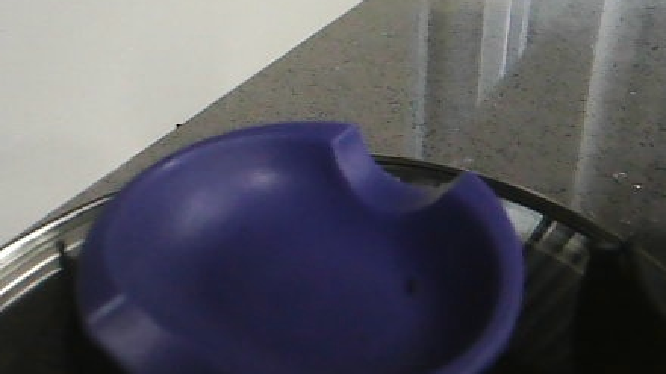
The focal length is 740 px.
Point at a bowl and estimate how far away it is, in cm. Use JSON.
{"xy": [277, 288], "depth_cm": 10.8}
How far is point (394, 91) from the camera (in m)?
0.529
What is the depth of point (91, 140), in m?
0.421
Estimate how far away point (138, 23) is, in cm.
43.5
